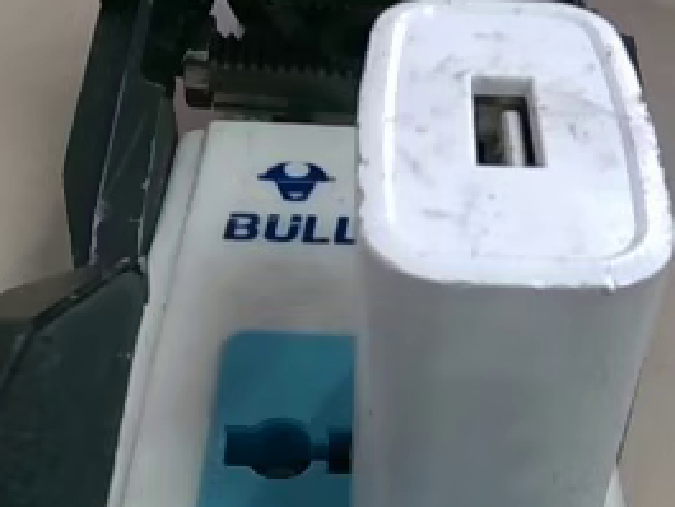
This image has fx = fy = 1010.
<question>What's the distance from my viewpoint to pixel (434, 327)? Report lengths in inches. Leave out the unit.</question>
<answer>3.3</answer>
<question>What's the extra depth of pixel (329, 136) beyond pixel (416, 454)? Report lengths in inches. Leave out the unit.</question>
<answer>2.9</answer>
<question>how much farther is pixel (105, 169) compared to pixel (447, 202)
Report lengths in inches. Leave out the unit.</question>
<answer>2.9</answer>
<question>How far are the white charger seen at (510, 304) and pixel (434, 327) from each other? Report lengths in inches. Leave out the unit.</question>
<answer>0.3</answer>
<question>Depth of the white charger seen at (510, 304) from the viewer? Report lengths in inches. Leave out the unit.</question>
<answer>3.2</answer>
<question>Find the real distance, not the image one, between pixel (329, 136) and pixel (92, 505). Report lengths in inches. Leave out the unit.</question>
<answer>3.5</answer>
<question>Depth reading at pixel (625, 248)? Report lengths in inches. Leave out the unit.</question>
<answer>3.3</answer>
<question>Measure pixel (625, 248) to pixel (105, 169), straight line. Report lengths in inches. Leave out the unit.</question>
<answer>3.9</answer>
